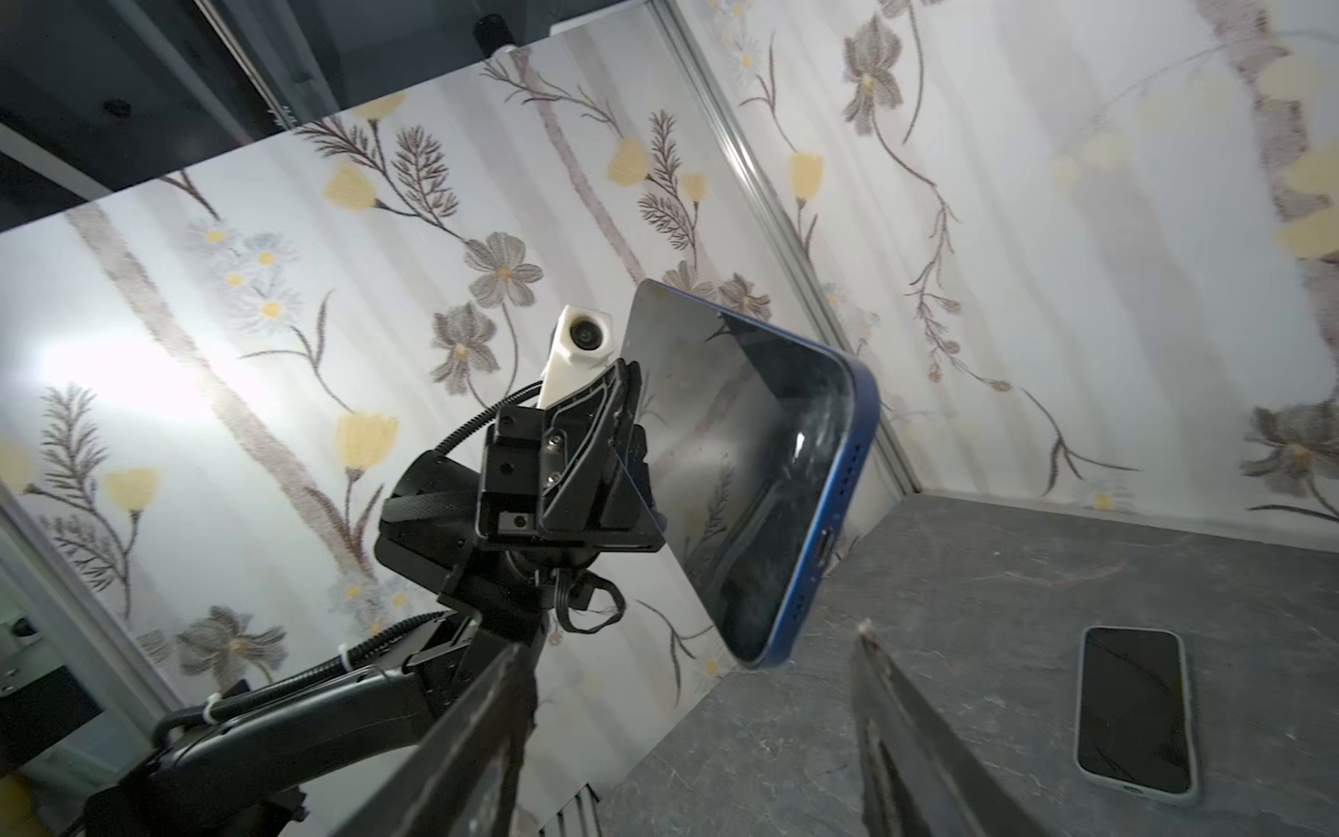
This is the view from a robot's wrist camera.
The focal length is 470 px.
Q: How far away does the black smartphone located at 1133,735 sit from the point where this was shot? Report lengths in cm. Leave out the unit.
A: 39.2
